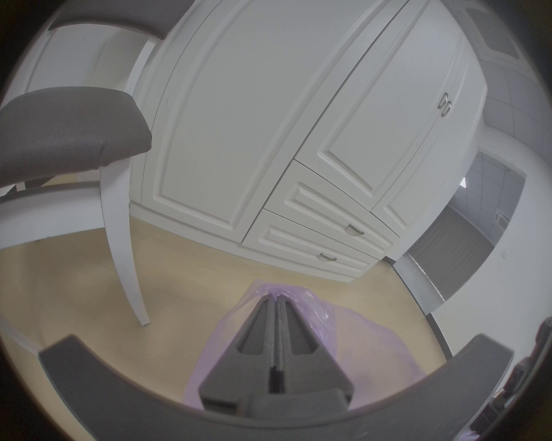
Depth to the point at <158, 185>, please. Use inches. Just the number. 15.4
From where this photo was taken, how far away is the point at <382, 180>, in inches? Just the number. 18.7
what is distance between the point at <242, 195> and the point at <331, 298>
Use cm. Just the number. 68.3
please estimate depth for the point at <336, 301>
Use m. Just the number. 0.708
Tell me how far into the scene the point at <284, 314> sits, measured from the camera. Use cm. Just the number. 6.9
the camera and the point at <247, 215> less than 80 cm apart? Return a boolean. True
